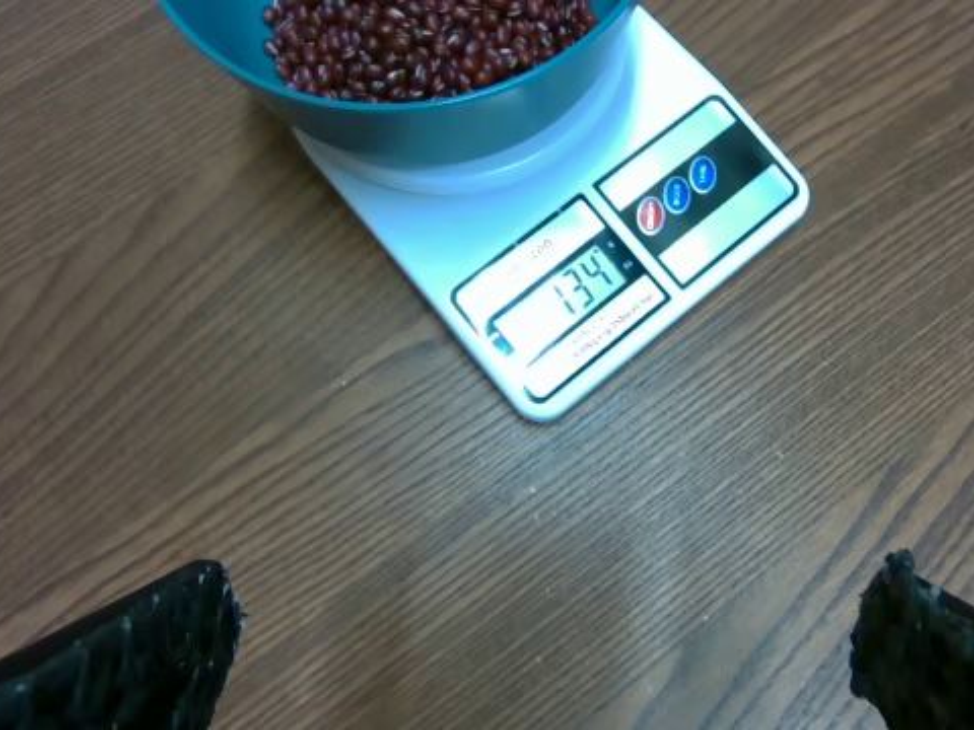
Width of the display at (585, 282) please. [metres] No need to be exact. Digits only.
Answer: 0.02
How do the white scale and the blue bowl compare, which is closer to the camera?
Answer: blue bowl
Check the length of the display at (585, 282). [metres] No need to be exact. Digits only.
Answer: 0.05
